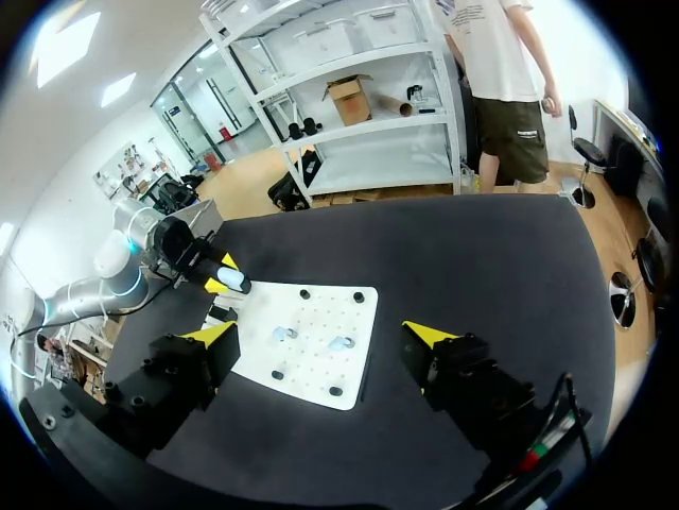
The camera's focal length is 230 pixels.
<question>i need the depth for point <255, 125></question>
<answer>351.1 cm</answer>
<question>i need the depth for point <247, 249></question>
<answer>46.2 cm</answer>
<question>i need the depth for point <229, 100></question>
<answer>298.2 cm</answer>
<question>i need the depth for point <293, 196></question>
<answer>178.7 cm</answer>
<question>i need the depth for point <267, 394></question>
<answer>24.1 cm</answer>
<question>i need the depth for point <369, 130></question>
<answer>116.5 cm</answer>
